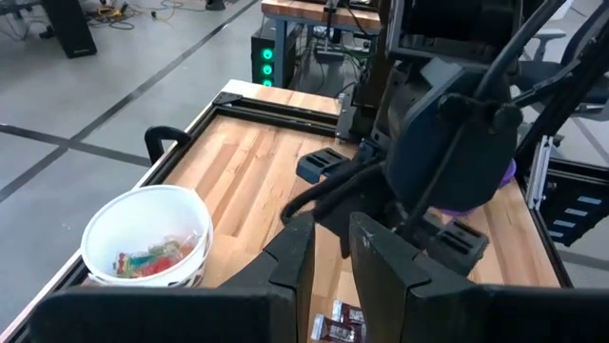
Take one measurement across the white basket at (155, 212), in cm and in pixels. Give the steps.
Actual span ~ 15.3 cm
Opposite edges: (83, 235), (212, 235)
Span in pixels = 212 - 83 = 129 px
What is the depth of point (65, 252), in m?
1.406
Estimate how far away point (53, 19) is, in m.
2.595
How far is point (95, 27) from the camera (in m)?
3.364
